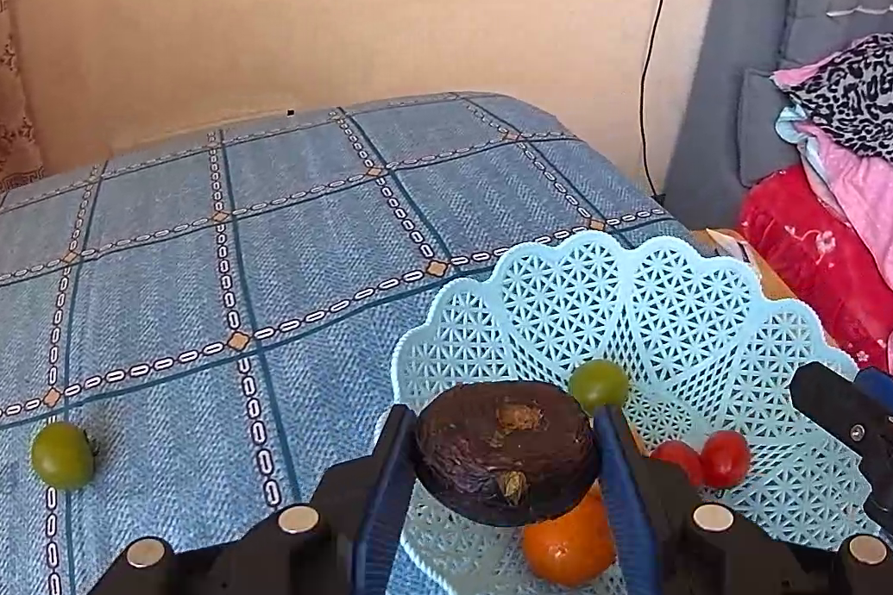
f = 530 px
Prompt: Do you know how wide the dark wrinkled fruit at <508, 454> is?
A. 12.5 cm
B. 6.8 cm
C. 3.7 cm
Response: C

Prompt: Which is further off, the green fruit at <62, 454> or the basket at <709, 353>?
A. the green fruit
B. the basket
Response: B

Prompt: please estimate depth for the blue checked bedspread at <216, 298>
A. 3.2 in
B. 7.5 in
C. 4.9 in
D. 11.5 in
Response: D

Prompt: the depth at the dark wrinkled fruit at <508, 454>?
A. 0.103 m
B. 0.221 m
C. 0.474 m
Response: A

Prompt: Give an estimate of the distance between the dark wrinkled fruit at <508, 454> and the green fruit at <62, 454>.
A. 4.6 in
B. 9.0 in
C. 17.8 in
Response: B

